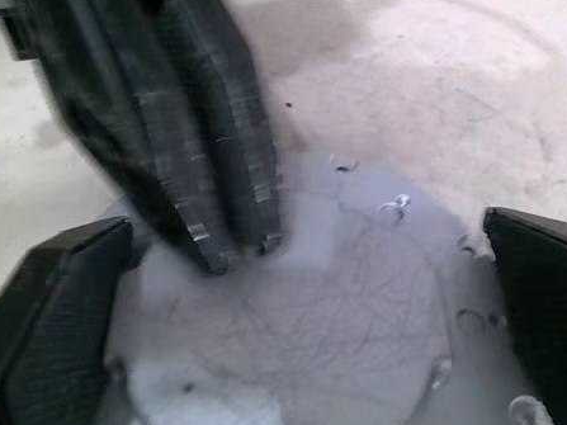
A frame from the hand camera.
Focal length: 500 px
The depth of point (458,401) is 8 cm.
Taking depth into account, point (539,220) and the lid near (307,334) are 5 cm apart.
Of point (539,220) and point (62,424), the one nearer the lens is point (62,424).
The camera sees the lid near (307,334) at a depth of 8 cm.
Of point (405,151) and point (184,407), the one in front from the camera's view is point (184,407).
Point (198,204) appears at a camera distance of 8 cm.
